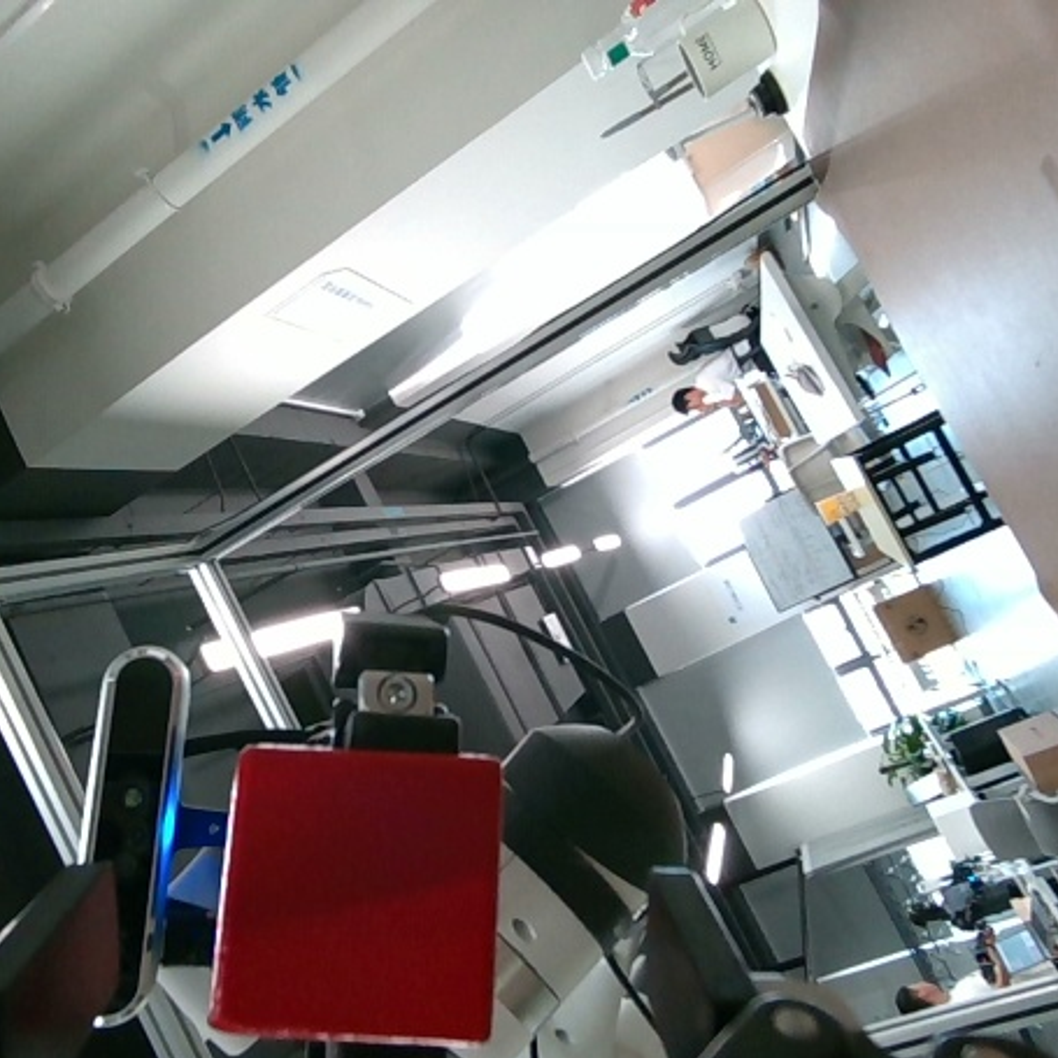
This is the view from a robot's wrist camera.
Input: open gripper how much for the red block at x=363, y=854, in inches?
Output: Approximately 2.1 in
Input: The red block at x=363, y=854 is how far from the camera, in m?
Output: Approximately 0.175 m
